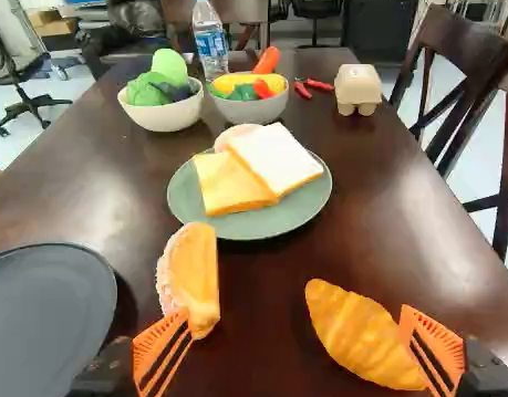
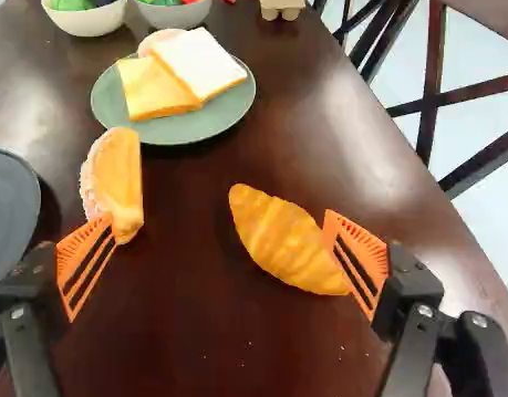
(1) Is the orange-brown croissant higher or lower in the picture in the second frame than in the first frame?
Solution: higher
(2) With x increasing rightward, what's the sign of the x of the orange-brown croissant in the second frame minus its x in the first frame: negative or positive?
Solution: negative
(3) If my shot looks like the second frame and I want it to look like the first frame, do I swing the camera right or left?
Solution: left
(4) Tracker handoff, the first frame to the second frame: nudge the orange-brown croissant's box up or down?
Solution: up
